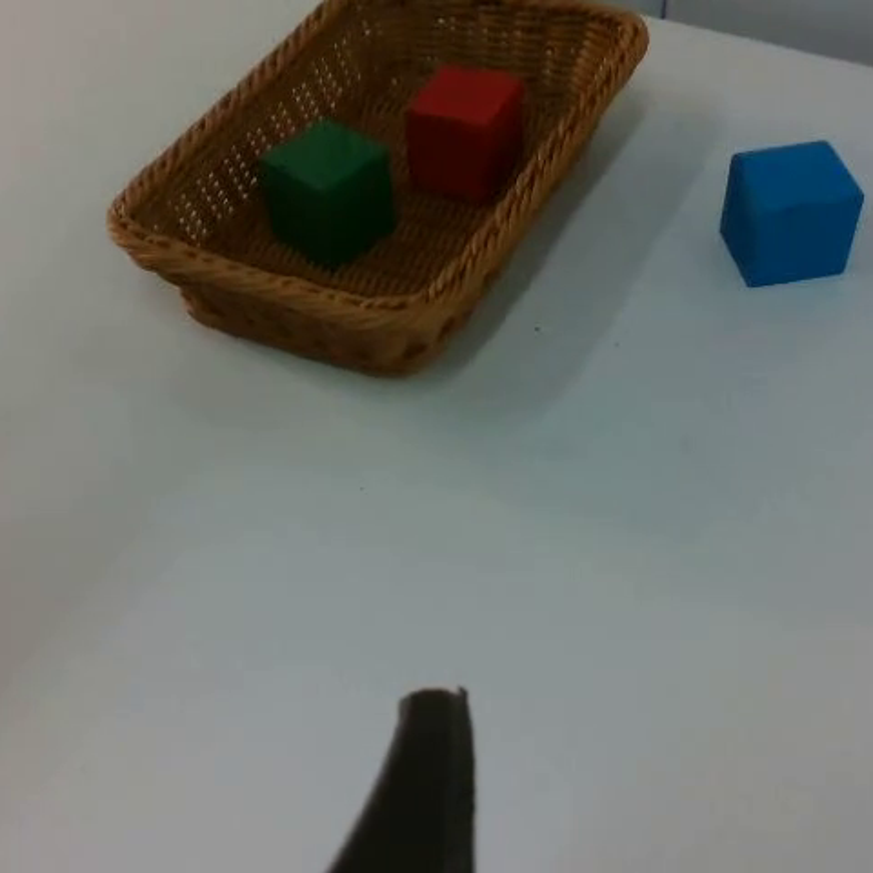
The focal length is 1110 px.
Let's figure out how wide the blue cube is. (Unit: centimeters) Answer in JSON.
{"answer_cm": 7.2}

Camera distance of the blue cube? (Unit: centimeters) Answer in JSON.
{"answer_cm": 53.6}

